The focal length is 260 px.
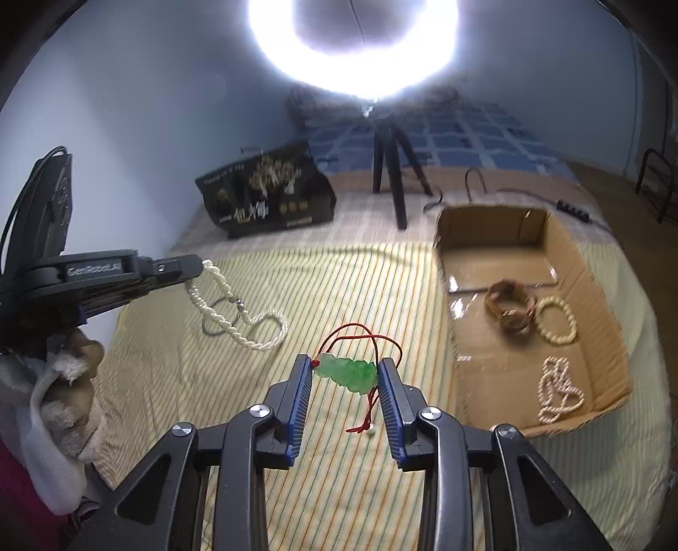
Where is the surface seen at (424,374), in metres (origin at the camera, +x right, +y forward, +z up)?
(0.081, 0.235, -0.077)

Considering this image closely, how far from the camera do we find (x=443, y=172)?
0.471 m

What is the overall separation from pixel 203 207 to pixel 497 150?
0.833m

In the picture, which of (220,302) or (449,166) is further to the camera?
(449,166)

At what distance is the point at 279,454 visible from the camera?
61mm

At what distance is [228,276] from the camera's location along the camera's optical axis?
408 mm

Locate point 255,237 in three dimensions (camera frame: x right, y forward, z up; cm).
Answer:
(-16.2, 46.7, 10.8)

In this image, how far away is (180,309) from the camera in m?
0.386

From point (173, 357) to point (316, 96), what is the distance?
42.87 inches

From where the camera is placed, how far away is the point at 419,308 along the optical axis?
28.3 cm

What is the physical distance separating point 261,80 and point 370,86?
2.703 feet

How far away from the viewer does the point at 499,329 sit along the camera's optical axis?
0.772 feet

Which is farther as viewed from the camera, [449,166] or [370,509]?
[449,166]

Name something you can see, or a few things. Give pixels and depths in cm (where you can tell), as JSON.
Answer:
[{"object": "black tripod", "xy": [391, 178], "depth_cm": 36.1}, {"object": "cream bead bracelet", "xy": [557, 319]}, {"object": "open corrugated cardboard box", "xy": [593, 296]}, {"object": "coiled pearl strand", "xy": [559, 391]}, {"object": "brown woven-looking bracelet", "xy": [511, 307]}, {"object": "carved green jade pendant", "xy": [348, 372], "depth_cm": 11.9}]

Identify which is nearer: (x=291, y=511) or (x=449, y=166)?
(x=291, y=511)

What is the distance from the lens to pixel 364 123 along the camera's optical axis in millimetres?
886

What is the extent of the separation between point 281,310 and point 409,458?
0.292 meters

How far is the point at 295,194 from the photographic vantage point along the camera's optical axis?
0.405 metres
